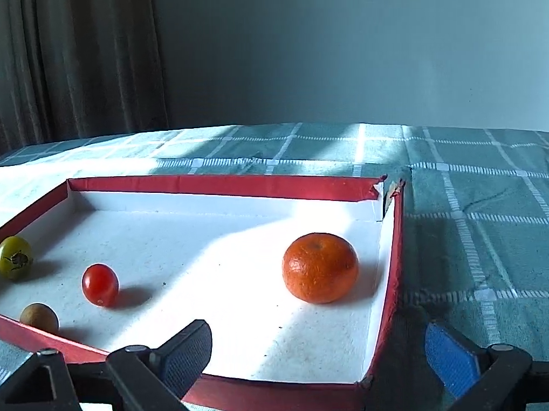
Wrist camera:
Question: How far is it from the checked tablecloth at (539, 258) over to the mandarin at (320, 267)? No need to be exact.
Answer: 16 centimeters.

Question: Ignore everything else; how wide is the mandarin at (320, 267)? No need to be exact.
Answer: 4 centimeters.

